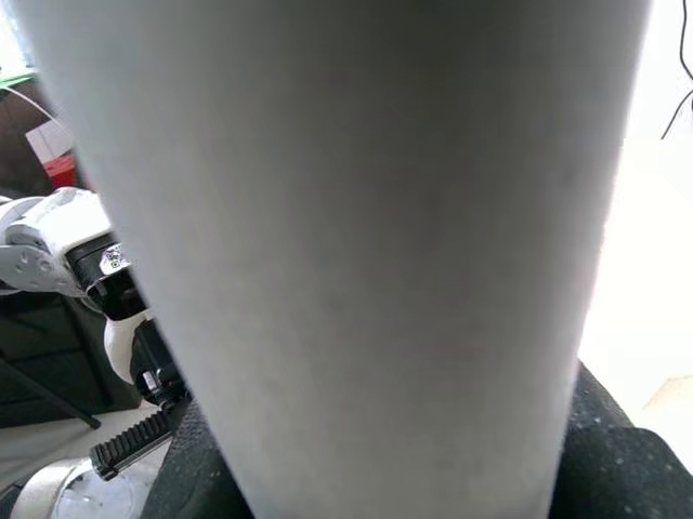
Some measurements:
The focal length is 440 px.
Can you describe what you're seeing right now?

A large, smooth grey object that narrows toward the bottom fills most of my view, with a white and black robot arm behind it on the left and a bright white area on the right.

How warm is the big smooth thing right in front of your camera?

I can't tell its temperature from a photo.

Depth estimate for the point at (x=431, y=384), please.

Approximately 5.2 cm.

Could you estimate how much farther the point at (x=122, y=361) is from the camera than the point at (x=123, y=173)?

Around 17.9 cm, I think.

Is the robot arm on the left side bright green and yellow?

No, it's white and black.

What distance is the point at (x=357, y=237) from the camera at?

4.5 cm.

